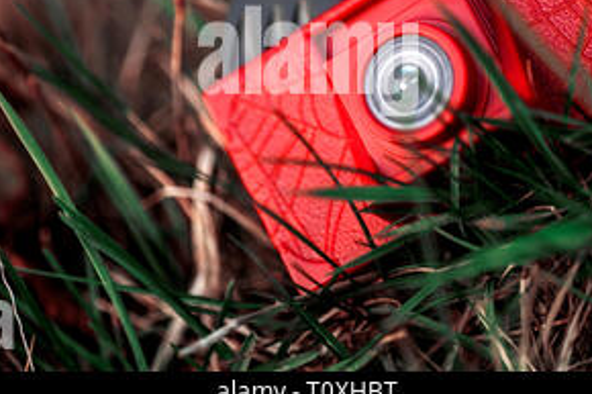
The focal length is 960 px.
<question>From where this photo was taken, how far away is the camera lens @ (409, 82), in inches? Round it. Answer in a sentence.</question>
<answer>Along the camera's viewing axis, the camera lens @ (409, 82) is 6 inches out.</answer>
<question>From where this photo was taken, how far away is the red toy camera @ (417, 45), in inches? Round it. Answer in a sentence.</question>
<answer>Along the camera's viewing axis, the red toy camera @ (417, 45) is 6 inches out.</answer>
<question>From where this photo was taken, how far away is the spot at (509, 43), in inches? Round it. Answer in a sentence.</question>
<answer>Along the camera's viewing axis, the spot at (509, 43) is 6 inches out.</answer>
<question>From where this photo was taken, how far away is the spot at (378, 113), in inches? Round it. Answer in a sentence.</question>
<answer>Along the camera's viewing axis, the spot at (378, 113) is 6 inches out.</answer>
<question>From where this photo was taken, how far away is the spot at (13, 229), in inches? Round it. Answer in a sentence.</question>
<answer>Along the camera's viewing axis, the spot at (13, 229) is 8 inches out.</answer>
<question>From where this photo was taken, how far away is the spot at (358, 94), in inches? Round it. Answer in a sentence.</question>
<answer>Along the camera's viewing axis, the spot at (358, 94) is 6 inches out.</answer>
